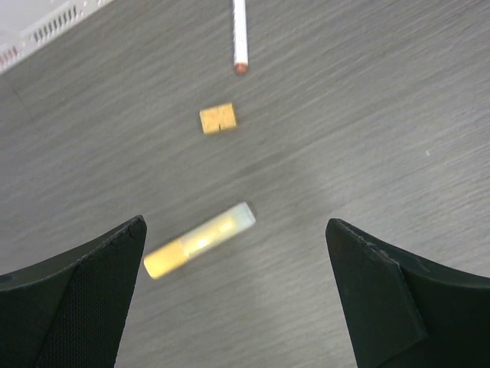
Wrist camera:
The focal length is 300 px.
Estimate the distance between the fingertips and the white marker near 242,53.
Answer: The distance separating the white marker near 242,53 from the fingertips is 7.6in.
